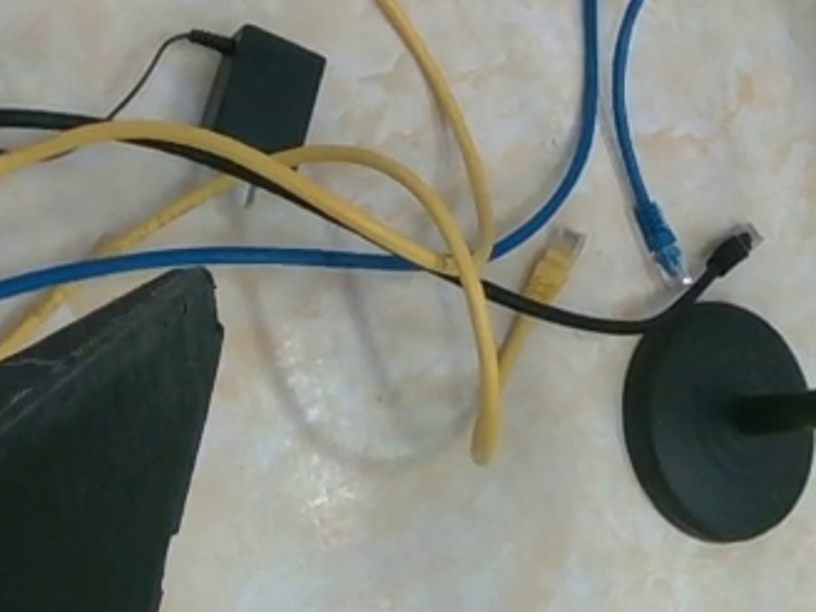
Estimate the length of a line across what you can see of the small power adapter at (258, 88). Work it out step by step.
True span ≈ 3.7 cm
Edge pixels: (216, 76), (314, 105)
Span in the image = √((314 − 216)² + (105 − 76)²) = 102 px
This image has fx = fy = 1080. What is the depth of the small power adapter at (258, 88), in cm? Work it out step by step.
Distance from the camera = focal length × true span ÷ span in the image = 1080 × 3.7 ÷ 102 = 39.2 cm
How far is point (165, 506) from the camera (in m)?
0.130
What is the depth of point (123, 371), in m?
0.117
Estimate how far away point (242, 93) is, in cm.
39.0
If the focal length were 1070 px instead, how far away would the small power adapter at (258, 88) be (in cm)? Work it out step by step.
Distance from the camera = focal length × true span ÷ span in the image = 1070 × 3.7 ÷ 102 = 38.8 cm
